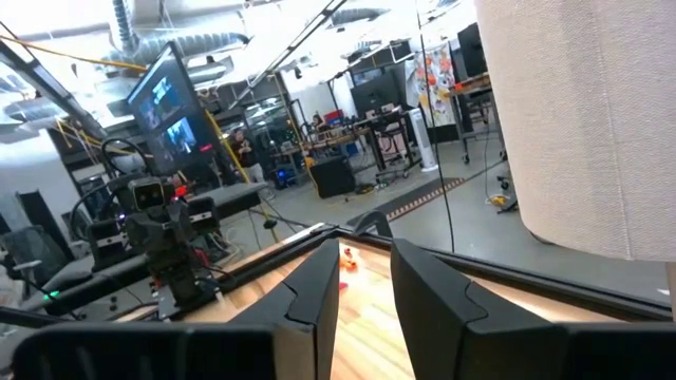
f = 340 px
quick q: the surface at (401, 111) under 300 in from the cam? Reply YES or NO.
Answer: YES
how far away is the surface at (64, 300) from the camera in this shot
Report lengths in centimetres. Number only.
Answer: 92
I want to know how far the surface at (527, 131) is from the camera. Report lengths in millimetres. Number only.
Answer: 184
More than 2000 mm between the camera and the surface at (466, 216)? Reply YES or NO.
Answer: YES
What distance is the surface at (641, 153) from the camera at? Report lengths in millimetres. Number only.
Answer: 142
